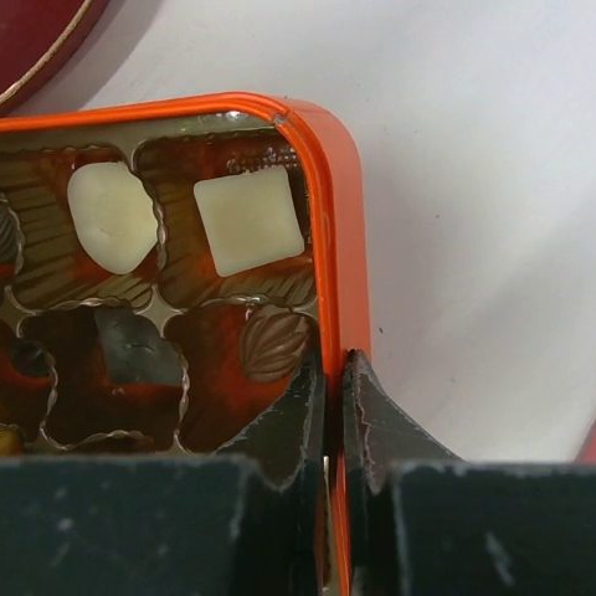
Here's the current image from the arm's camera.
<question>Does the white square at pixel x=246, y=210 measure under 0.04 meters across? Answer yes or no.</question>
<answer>Yes</answer>
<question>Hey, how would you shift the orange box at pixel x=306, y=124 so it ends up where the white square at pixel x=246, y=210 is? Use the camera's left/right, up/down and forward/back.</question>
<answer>Left 0.019 meters, down 0.013 meters and forward 0.037 meters</answer>
